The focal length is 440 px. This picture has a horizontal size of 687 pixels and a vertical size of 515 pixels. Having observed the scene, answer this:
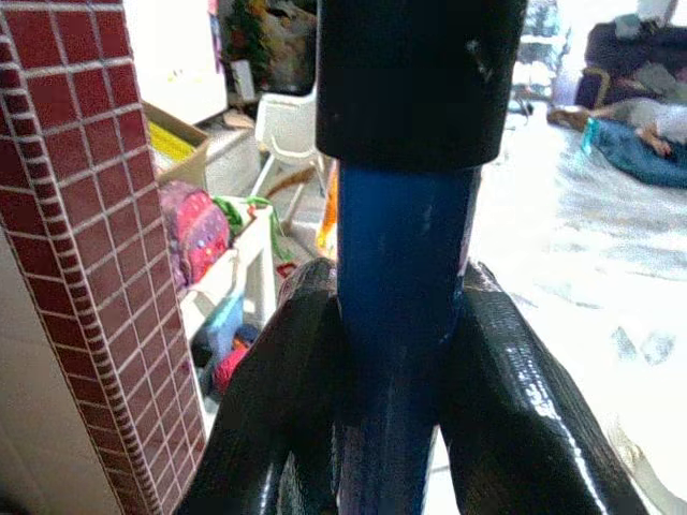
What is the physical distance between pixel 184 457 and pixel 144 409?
0.622 ft

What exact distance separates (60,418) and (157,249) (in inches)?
10.97

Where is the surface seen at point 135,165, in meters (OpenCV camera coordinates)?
(-0.244, -0.102, 0.515)

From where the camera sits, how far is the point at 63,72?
0.401 m

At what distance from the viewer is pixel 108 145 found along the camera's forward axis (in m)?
0.468

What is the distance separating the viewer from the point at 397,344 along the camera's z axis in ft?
0.216

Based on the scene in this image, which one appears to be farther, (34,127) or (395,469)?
(34,127)

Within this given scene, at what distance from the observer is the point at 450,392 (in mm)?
71

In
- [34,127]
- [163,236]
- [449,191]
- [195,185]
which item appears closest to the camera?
[449,191]

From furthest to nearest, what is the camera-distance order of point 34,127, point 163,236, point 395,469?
point 163,236, point 34,127, point 395,469

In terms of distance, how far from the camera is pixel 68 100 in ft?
1.342

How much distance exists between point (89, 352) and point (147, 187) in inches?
8.12

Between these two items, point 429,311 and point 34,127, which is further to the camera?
point 34,127

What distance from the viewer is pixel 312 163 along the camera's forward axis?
3.549 feet

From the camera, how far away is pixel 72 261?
0.445 meters

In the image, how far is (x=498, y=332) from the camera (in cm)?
6.4

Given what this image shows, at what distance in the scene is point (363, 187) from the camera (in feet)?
0.192

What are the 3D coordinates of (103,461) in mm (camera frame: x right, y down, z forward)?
(-343, 302, 626)

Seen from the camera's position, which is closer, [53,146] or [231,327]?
[53,146]

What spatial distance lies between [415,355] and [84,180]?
0.471m

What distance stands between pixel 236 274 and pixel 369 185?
3.018 feet

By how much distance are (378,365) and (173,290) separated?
62.5 cm

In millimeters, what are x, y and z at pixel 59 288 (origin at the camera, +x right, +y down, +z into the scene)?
(-297, 38, 457)
